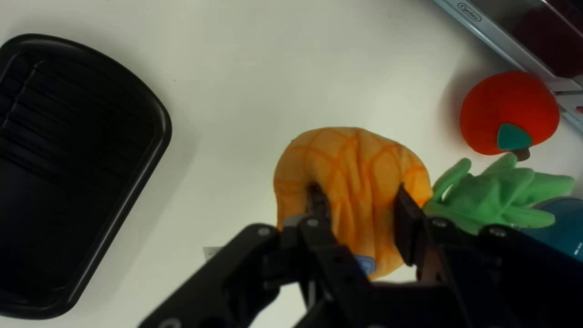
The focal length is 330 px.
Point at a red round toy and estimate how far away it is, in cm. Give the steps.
Position in the image: (506, 104)
Edges: (499, 73), (515, 149)
Apparent size = √((515 - 499)² + (149 - 73)²) = 78 px
Physical size ≈ 7.2 cm
Depth = focal length × physical size / apparent size = 330 × 7.2 / 78 = 30.5 cm
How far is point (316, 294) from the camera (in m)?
0.10
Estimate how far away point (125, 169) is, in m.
0.33
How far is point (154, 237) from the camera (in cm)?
34.5
